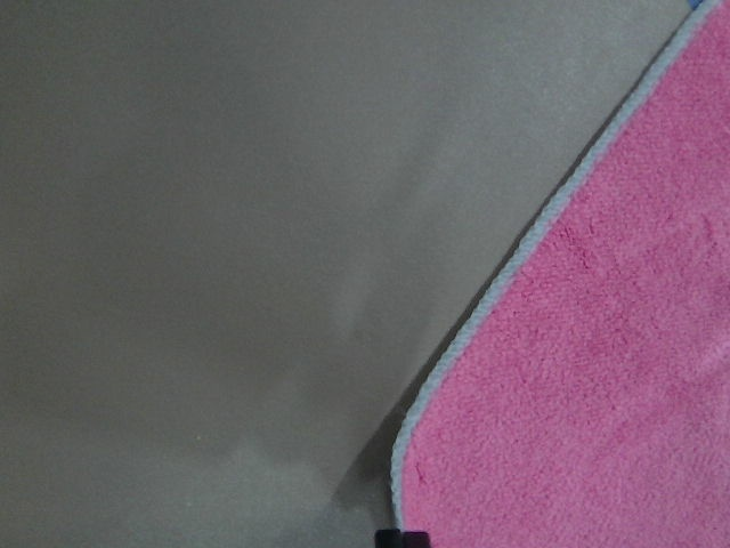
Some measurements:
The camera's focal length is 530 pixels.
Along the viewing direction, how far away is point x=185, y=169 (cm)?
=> 15cm
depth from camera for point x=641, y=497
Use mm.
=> 207mm
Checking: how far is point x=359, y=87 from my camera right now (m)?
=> 0.16m
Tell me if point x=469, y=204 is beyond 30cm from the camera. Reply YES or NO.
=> NO
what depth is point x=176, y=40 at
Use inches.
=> 6in
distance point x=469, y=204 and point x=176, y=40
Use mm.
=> 98mm
